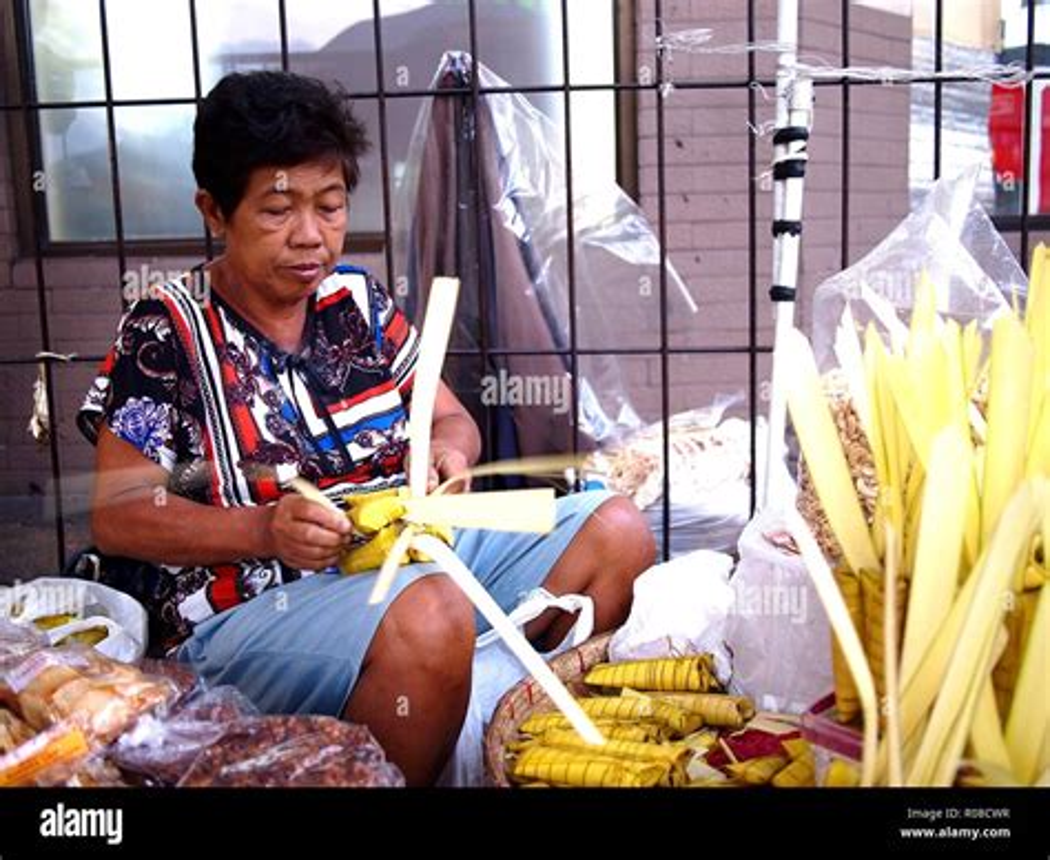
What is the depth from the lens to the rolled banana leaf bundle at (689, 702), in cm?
152.3
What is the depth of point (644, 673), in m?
1.614
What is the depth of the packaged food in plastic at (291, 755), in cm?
116.4
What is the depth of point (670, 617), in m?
1.704
